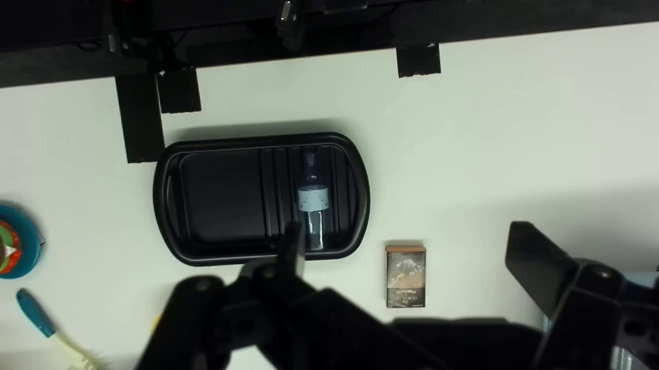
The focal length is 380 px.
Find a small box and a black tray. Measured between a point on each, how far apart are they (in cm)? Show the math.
Small box: pixel (405, 277), depth ≈ 47.3 cm
Black tray: pixel (224, 195), depth ≈ 47.6 cm
Difference in the image plane ≈ 25.1 cm
Depth difference = 47.6 - 47.3 = 0.3 cm
Total distance = √(difference in the image plane² + depth difference²) = √(25.1² + 0.3²) = 25.1 cm
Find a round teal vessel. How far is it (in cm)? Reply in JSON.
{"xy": [31, 246], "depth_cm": 48.1}
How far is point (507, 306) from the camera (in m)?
0.492
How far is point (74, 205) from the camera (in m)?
0.483
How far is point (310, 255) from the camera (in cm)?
46.0
